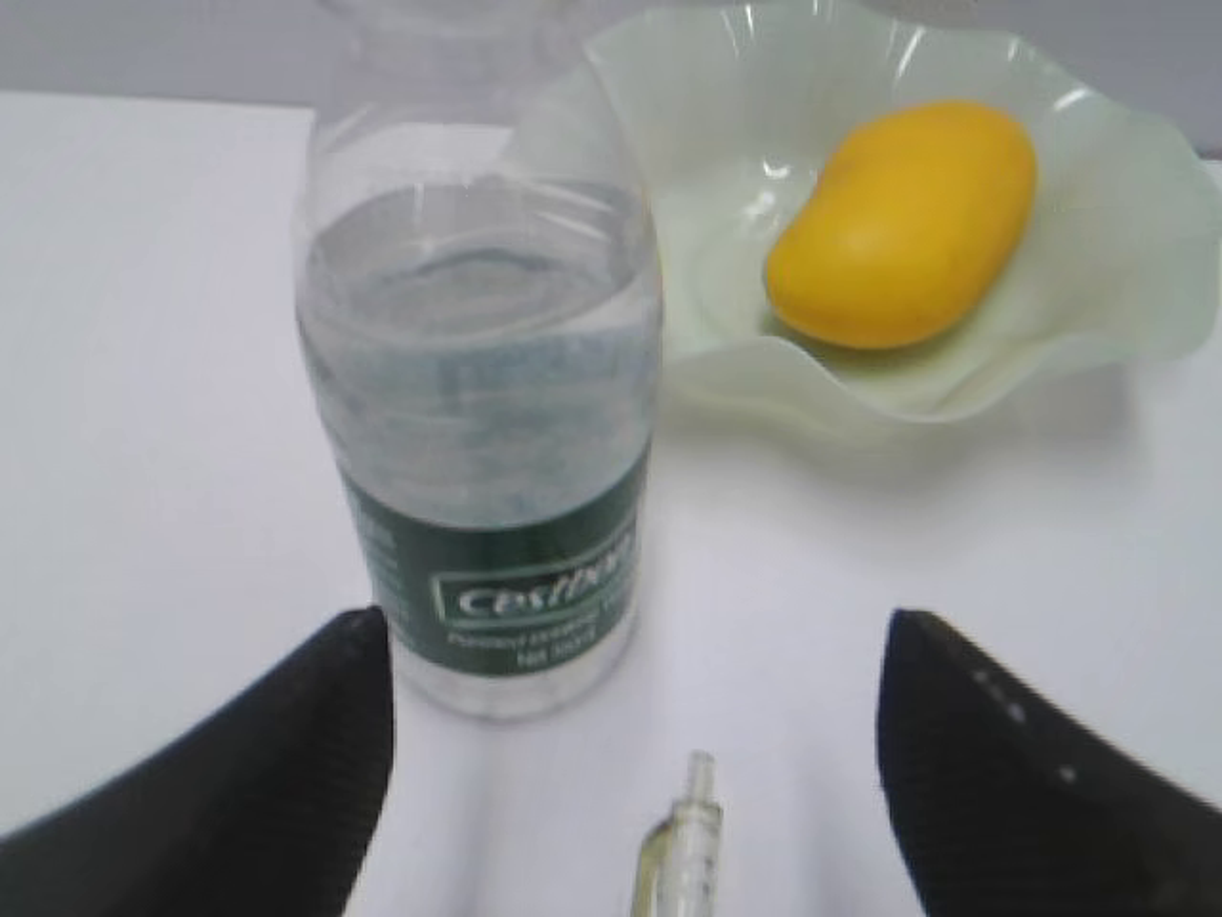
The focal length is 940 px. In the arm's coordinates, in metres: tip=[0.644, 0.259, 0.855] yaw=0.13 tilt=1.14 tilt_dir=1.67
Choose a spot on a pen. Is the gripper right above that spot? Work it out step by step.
Pen: at (673, 862)
Going straight down, the gripper lands at: (588, 902)
Error right in the picture ≈ 0.016 m
Error up in the picture ≈ 0.006 m
Picture right, in the arm's axes = (cos(yaw), sin(yaw)) = (cos(0.13), sin(0.13)) = (0.992, 0.130)
Picture up, in the arm's axes = (-sin(yaw), cos(yaw)) = (-0.130, 0.992)
Move = error right * picture right + error up * picture up = 0.016 * (0.992, 0.130) + 0.006 * (-0.130, 0.992) = (0.015, 0.008) m
New position = tip + move = (0.644, 0.259) + (0.015, 0.008) = (0.659, 0.267) m
Distance to move = sqrt(0.015^2 + 0.008^2) = 0.017 m
Lined up (within 0.02 m)? 0.017 < 0.02, so yes
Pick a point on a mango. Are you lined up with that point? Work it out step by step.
Mango: at (900, 226)
Going straight down, the gripper lands at: (588, 902)
Error right in the picture ≈ 0.080 m
Error up in the picture ≈ 0.164 m
Picture right, in the arm's axes = (cos(yaw), sin(yaw)) = (cos(0.13), sin(0.13)) = (0.992, 0.130)
Picture up, in the arm's axes = (-sin(yaw), cos(yaw)) = (-0.130, 0.992)
Move = error right * picture right + error up * picture up = 0.080 * (0.992, 0.130) + 0.164 * (-0.130, 0.992) = (0.058, 0.173) m
New position = tip + move = (0.644, 0.259) + (0.058, 0.173) = (0.702, 0.432) m
Distance to move = sqrt(0.058^2 + 0.173^2) = 0.182 m
Lined up (within 0.02 m)? 0.182 >= 0.02, so no
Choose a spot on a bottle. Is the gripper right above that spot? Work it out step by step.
Bottle: at (476, 421)
Going straight down, the gripper lands at: (588, 902)
Error right in the picture ≈ -0.023 m
Error up in the picture ≈ 0.034 m
Picture right, in the arm's axes = (cos(yaw), sin(yaw)) = (cos(0.13), sin(0.13)) = (0.992, 0.130)
Picture up, in the arm's axes = (-sin(yaw), cos(yaw)) = (-0.130, 0.992)
Move = error right * picture right + error up * picture up = -0.023 * (0.992, 0.130) + 0.034 * (-0.130, 0.992) = (-0.027, 0.031) m
New position = tip + move = (0.644, 0.259) + (-0.027, 0.031) = (0.617, 0.290) m
Distance to move = sqrt((-0.027)^2 + 0.031^2) = 0.041 m
Lined up (within 0.02 m)? 0.041 >= 0.02, so no
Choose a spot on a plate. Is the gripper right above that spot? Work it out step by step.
Plate: at (1129, 266)
Going straight down, the gripper lands at: (588, 902)
Error right in the picture ≈ 0.151 m
Error up in the picture ≈ 0.165 m
Picture right, in the arm's axes = (cos(yaw), sin(yaw)) = (cos(0.13), sin(0.13)) = (0.992, 0.130)
Picture up, in the arm's axes = (-sin(yaw), cos(yaw)) = (-0.130, 0.992)
Move = error right * picture right + error up * picture up = 0.151 * (0.992, 0.130) + 0.165 * (-0.130, 0.992) = (0.128, 0.183) m
New position = tip + move = (0.644, 0.259) + (0.128, 0.183) = (0.772, 0.442) m
Distance to move = sqrt(0.128^2 + 0.183^2) = 0.223 m
Lined up (within 0.02 m)? 0.223 >= 0.02, so no
